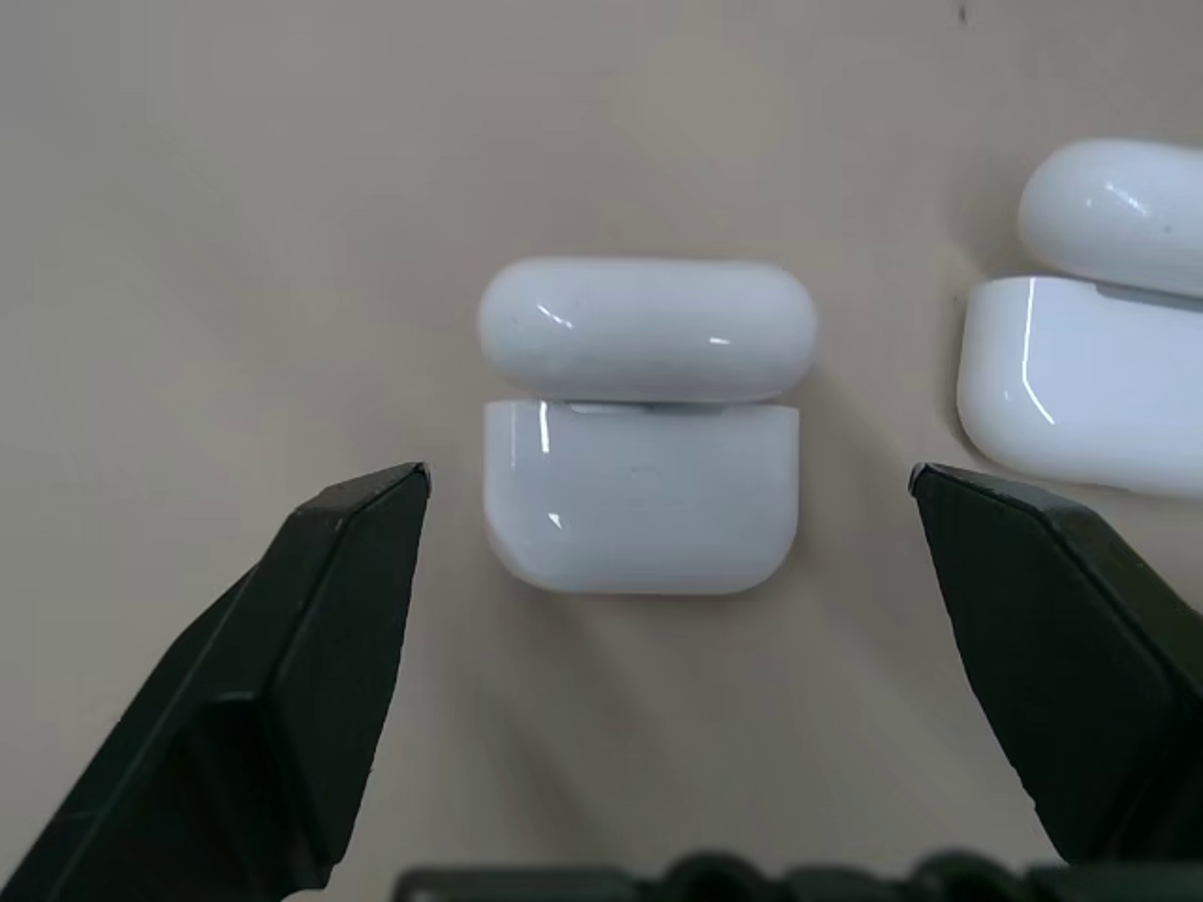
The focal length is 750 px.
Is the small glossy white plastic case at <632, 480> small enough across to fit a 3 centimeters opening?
no
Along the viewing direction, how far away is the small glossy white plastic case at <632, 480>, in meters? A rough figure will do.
0.11 meters
